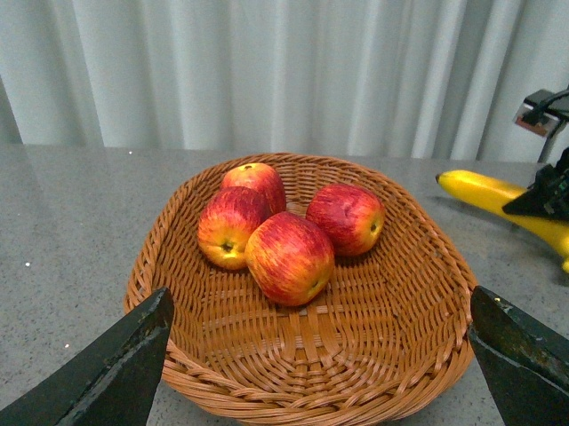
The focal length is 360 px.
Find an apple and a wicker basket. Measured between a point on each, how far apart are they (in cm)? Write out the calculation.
Apple: at (289, 253), depth ≈ 25.8 cm
Wicker basket: at (364, 355), depth ≈ 24.9 cm
Difference in the image plane ≈ 8.9 cm
Depth difference = 25.8 - 24.9 = 0.9 cm
Distance = sqrt(difference in the image plane^2 + depth difference^2) = sqrt(8.9^2 + 0.9^2) = 8.9 cm
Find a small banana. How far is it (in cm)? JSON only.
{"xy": [486, 193], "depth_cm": 41.2}
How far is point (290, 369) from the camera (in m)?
0.24
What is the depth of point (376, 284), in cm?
31.9
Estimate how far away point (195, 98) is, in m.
0.61
